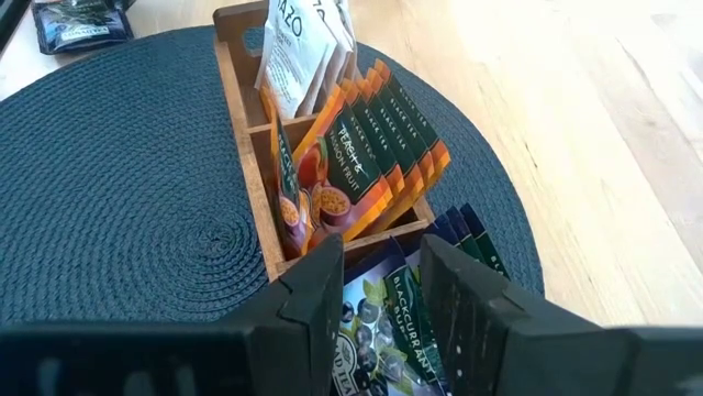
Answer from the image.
Measured from the camera, the point at (447, 231) is 137 millimetres away.
The 3D distance between the point at (276, 306) and the point at (575, 241) comes to 217 millimetres.
A string stretched from the point at (394, 322) to the point at (12, 316) would measure 197 millimetres.
The nearer to the camera, of the point at (348, 185) and the point at (575, 241), is the point at (348, 185).
